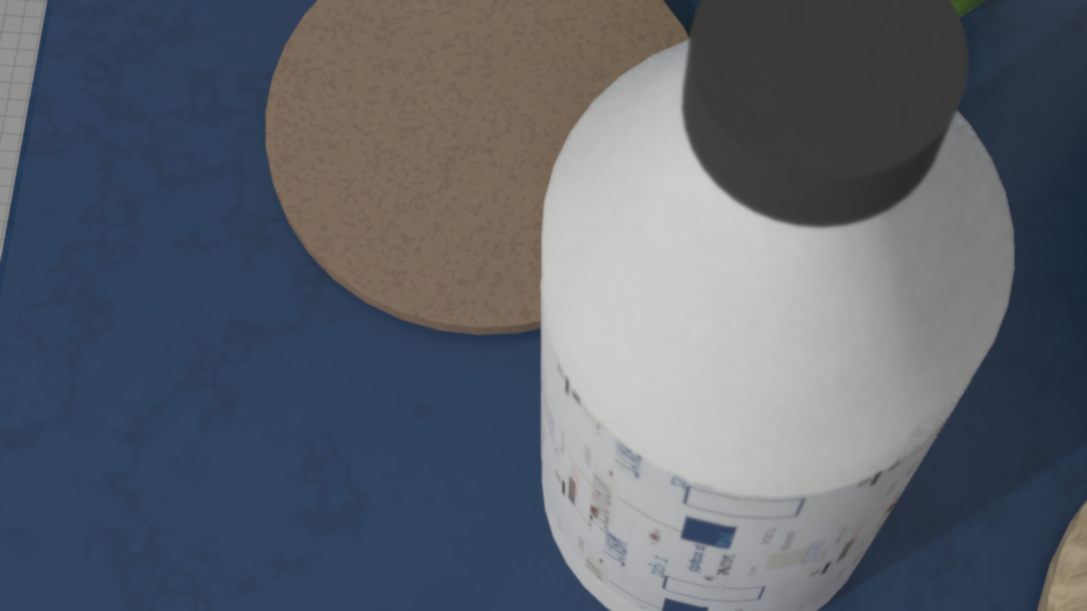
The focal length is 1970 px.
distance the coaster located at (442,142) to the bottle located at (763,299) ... 0.162 m
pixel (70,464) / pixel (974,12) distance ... 0.199 m
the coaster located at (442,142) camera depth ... 0.384 m
